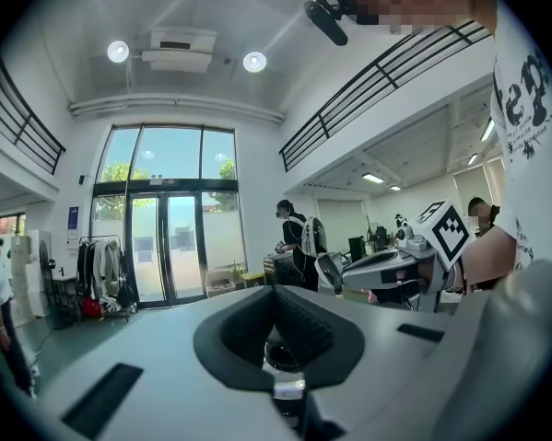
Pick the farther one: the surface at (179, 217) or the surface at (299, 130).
surface at (299, 130)
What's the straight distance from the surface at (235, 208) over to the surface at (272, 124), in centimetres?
352
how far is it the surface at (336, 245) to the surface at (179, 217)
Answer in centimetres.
531
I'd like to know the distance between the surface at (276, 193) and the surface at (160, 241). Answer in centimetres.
339
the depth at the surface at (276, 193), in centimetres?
426
